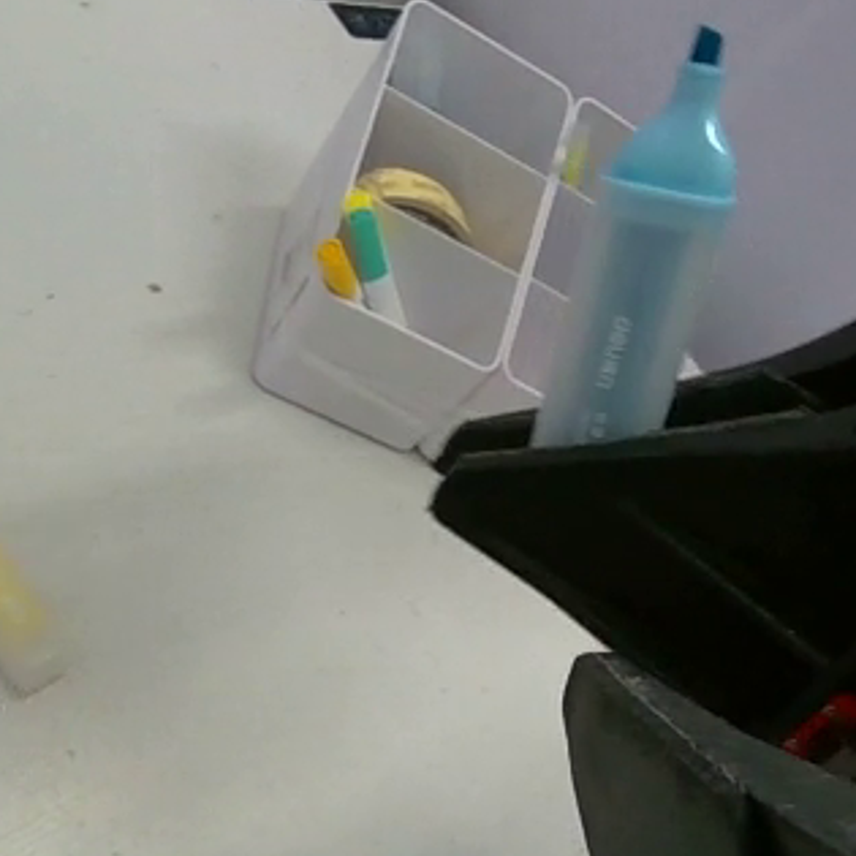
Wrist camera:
the small blue-capped bottle located at [639, 283] breadth: 0.021 m
the small blue-capped bottle located at [639, 283] span: 0.072 m
camera-to-small blue-capped bottle located at [639, 283] distance: 0.186 m
